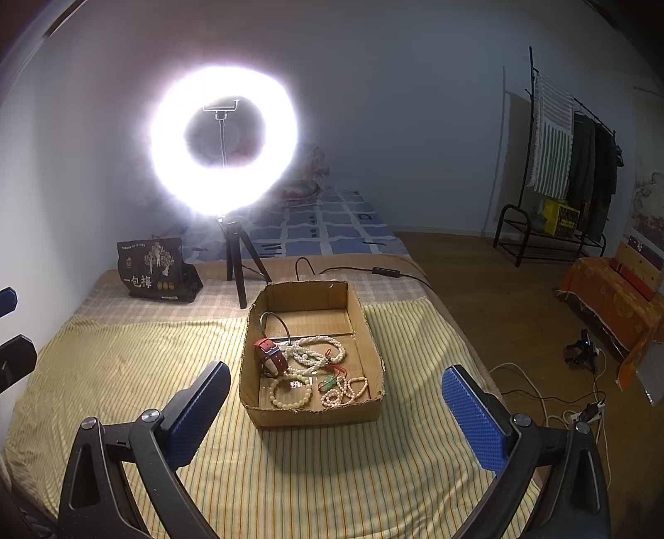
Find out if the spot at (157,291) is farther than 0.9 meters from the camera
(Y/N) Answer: N
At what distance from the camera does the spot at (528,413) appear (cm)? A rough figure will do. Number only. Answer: 57
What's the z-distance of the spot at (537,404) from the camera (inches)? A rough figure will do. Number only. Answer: 23
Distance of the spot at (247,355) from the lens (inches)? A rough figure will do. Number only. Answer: 13
